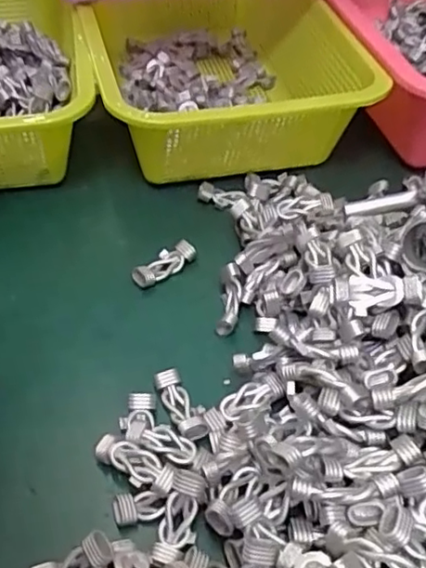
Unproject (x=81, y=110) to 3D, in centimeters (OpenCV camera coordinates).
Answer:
(-8.4, -10.8, 38.3)

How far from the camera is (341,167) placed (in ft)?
1.584

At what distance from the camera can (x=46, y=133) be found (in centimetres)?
38.2

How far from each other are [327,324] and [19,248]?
8.18 inches

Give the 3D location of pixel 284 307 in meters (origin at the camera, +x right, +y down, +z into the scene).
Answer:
(0.041, 0.015, 0.361)

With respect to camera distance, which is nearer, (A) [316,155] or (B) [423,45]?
(A) [316,155]

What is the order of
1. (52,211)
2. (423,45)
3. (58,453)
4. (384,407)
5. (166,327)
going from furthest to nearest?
(423,45) > (52,211) > (166,327) > (58,453) > (384,407)

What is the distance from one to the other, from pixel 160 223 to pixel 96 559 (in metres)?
0.237

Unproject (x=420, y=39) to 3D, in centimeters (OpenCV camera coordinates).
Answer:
(18.0, -21.2, 58.1)

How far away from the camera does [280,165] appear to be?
0.466 m

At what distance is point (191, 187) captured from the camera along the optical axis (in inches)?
17.75

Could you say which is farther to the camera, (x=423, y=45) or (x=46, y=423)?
(x=423, y=45)

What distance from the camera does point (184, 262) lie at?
398 mm

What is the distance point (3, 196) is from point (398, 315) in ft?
0.937

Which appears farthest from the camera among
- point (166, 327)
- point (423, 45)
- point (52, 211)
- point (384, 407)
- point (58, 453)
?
point (423, 45)

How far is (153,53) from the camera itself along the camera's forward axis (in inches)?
21.81

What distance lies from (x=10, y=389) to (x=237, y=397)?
130 millimetres

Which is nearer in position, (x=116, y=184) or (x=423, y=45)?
(x=116, y=184)

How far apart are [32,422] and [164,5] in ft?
1.136

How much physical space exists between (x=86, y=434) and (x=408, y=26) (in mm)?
483

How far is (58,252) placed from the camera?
0.399 metres

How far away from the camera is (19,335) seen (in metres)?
0.353

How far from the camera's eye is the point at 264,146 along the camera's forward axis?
44.7 centimetres
